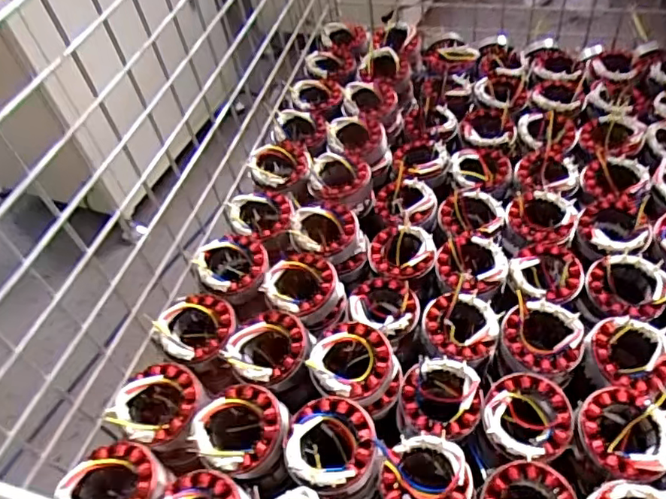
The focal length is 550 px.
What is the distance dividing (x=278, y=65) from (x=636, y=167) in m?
0.557

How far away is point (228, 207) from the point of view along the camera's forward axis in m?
0.737

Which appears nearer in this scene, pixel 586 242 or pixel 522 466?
pixel 522 466

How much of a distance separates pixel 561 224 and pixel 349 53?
19.03 inches

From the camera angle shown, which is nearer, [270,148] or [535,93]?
[270,148]

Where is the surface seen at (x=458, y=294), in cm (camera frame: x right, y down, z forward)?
(14.9, 5.4, 65.2)

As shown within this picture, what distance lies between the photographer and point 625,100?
0.802 m

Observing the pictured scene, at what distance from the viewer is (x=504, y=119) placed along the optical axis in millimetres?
835

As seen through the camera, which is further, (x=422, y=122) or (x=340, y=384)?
(x=422, y=122)

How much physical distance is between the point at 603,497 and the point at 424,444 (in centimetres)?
16.6

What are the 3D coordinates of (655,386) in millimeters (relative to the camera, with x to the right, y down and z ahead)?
(337, 144, 572)

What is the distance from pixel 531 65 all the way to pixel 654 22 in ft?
0.704

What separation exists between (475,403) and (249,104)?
1.599 feet

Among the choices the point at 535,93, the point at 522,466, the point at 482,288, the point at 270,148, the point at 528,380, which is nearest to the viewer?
the point at 522,466

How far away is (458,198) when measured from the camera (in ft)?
2.508

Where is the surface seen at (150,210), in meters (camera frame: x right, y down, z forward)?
(-0.206, -0.045, 0.629)

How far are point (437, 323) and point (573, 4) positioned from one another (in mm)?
630

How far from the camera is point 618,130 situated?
0.813 m

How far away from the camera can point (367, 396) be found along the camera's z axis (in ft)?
1.849

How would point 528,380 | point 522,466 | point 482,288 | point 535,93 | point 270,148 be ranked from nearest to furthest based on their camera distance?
point 522,466
point 528,380
point 482,288
point 270,148
point 535,93

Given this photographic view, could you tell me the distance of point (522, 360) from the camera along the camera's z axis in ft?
1.970

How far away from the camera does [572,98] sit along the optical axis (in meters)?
0.845

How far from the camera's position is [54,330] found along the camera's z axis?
1.907 ft
